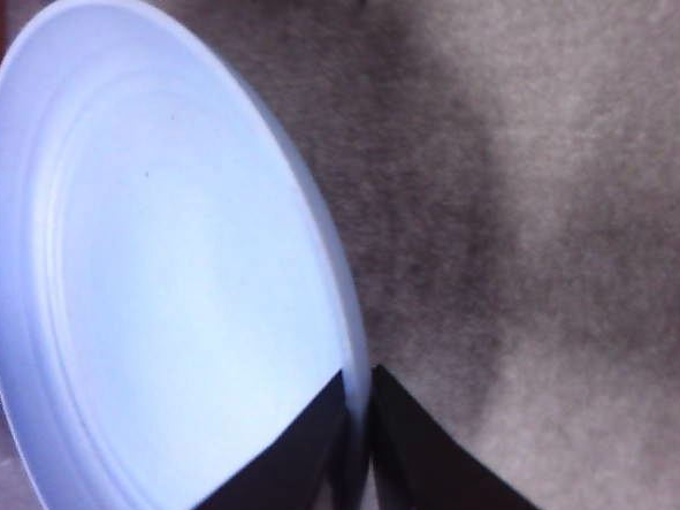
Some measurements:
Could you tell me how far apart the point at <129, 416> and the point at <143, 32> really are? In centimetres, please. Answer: 14.1 centimetres
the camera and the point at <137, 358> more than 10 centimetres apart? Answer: Yes
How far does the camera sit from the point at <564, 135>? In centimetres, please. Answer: 12.7 centimetres
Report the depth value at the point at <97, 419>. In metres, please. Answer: 0.217 metres
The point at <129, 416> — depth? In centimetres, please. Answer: 20.6 centimetres
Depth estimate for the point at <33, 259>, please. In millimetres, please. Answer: 222 millimetres
